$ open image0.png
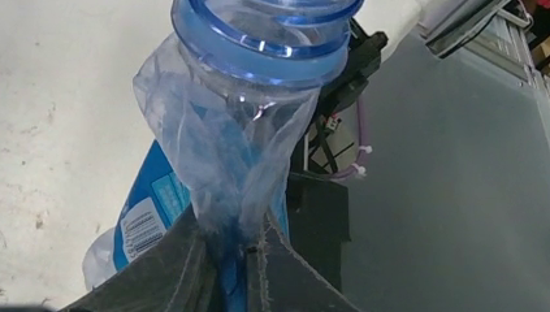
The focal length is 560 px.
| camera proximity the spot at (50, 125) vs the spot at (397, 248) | spot at (50, 125) |
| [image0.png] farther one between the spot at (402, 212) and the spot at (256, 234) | spot at (402, 212) |
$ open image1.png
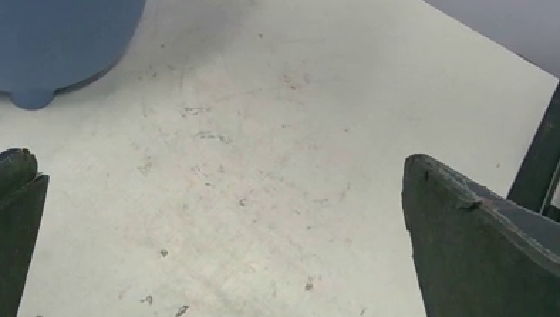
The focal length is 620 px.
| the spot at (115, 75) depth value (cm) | 54 |
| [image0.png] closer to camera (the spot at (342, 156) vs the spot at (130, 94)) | spot at (130, 94) |
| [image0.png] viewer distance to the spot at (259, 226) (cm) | 12 |
